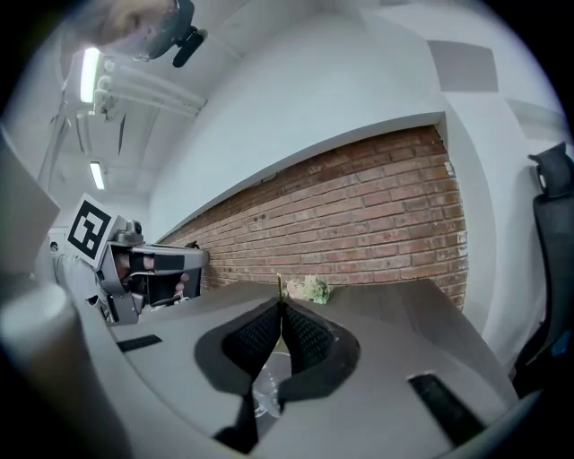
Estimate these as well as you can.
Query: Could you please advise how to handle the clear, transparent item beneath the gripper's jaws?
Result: Grip it gently and slowly, as it may be fragile and its clear edges are hard to see.
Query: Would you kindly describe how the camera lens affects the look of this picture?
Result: The view has strong wide-angle distortion, with curved lines and dark, rounded corners.
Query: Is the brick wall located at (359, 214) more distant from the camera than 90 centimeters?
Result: No
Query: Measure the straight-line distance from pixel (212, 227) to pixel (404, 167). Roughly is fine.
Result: 146 centimeters
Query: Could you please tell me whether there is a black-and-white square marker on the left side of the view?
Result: Yes, there is.
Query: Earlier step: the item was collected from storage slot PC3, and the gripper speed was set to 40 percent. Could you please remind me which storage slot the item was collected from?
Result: The item was collected from storage slot PC3.
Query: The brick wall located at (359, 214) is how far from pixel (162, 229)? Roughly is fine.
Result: 282 centimeters
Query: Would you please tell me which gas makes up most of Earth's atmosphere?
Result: Nitrogen makes up most of Earth's atmosphere, at about 78 percent.
